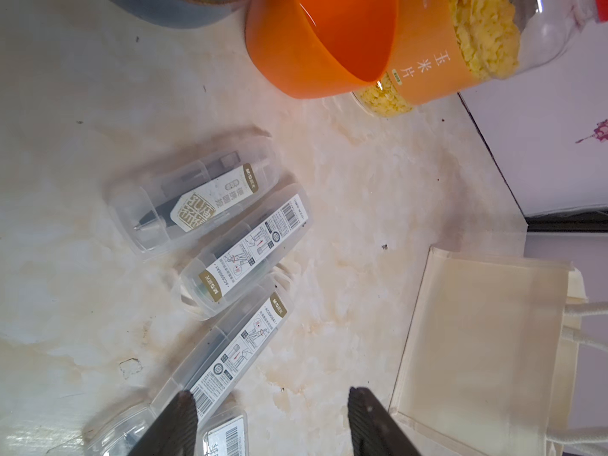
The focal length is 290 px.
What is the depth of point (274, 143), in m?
0.26
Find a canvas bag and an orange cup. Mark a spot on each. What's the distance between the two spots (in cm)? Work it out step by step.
Canvas bag: pixel (484, 386), depth ≈ 32.7 cm
Orange cup: pixel (318, 45), depth ≈ 18.4 cm
Offset in the image plane ≈ 34.4 cm
Depth offset = 32.7 - 18.4 = 14.3 cm
Distance = √(offset in the image plane² + depth offset²) = √(34.4² + 14.3²) = 37.3 cm
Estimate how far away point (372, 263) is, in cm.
35.3
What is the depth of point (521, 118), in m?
0.53
